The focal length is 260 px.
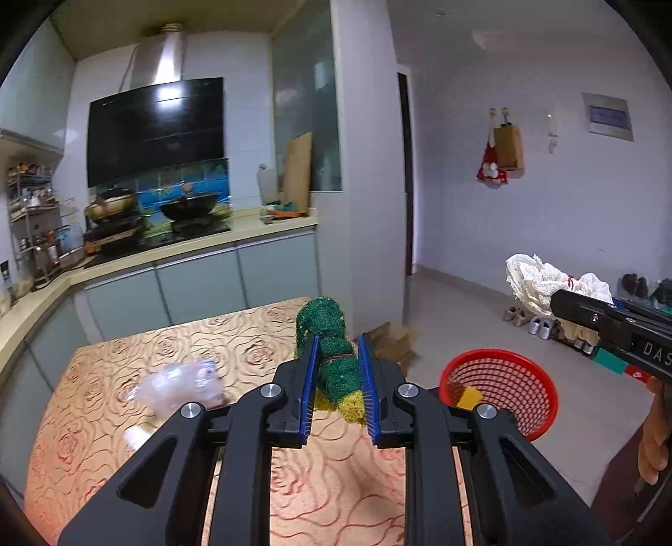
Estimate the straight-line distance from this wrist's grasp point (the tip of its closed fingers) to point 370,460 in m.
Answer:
0.20

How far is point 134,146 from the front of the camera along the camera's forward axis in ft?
3.06

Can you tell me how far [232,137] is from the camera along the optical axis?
4.309 feet

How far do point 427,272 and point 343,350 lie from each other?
2.50 meters

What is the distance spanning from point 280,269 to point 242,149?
2.762ft

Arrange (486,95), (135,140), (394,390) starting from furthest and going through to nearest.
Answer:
(486,95) → (135,140) → (394,390)

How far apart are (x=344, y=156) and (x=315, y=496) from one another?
966 millimetres

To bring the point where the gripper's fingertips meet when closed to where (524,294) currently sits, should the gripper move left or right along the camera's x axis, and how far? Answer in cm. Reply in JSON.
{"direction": "right", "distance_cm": 12.9}

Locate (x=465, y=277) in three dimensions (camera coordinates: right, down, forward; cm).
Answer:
(114.8, -1.6, 209.9)

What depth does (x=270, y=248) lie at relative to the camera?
3.629 ft

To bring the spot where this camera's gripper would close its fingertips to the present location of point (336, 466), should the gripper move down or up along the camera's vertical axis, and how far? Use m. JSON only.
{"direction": "down", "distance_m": 0.169}

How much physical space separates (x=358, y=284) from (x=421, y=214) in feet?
5.21

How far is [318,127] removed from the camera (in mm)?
1000

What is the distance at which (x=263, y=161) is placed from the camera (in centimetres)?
147.1

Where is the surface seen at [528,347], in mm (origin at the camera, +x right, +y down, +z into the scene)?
(1225, 433, 1265)

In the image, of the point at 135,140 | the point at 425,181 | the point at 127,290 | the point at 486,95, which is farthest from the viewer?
the point at 425,181

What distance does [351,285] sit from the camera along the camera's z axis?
3.528 feet

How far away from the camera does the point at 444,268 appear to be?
2273mm

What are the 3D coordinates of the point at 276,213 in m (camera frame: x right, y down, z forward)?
(-0.279, -0.312, 1.184)

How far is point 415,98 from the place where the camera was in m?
1.93

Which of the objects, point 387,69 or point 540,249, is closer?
point 387,69

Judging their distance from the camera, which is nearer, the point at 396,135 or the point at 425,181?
the point at 396,135

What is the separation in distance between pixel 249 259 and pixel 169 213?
46.3cm

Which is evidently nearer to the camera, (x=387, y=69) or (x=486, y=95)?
(x=387, y=69)

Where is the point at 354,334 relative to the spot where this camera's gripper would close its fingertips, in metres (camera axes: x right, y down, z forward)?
(0.085, 0.218, 1.035)

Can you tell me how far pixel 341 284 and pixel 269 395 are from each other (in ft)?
3.50

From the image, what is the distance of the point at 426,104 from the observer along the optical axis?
1856 mm
